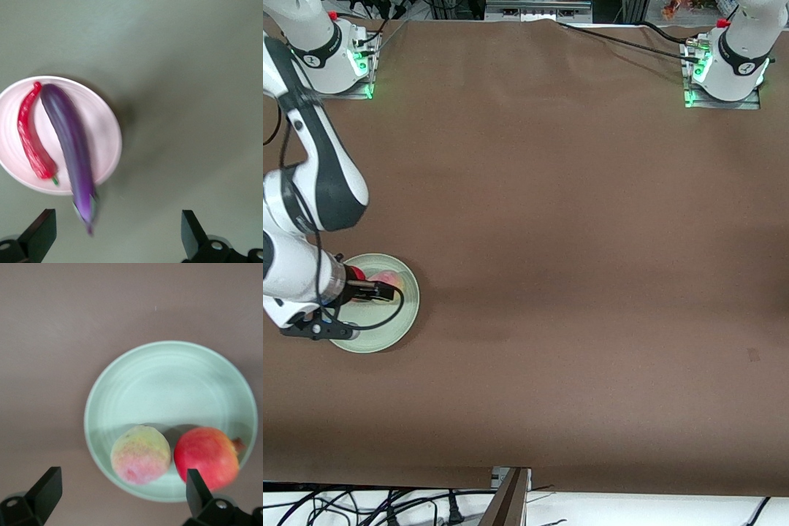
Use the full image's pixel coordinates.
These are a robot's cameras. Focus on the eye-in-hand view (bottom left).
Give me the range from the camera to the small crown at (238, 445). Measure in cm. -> The depth is 25.7 centimetres.
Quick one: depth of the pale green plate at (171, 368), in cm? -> Around 28.0 centimetres.
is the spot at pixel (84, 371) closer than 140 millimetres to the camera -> nope
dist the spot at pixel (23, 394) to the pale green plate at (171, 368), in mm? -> It's about 220 millimetres.
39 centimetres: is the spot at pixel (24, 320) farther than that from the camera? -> nope
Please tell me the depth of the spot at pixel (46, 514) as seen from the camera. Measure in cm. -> 12.8 centimetres from the camera.
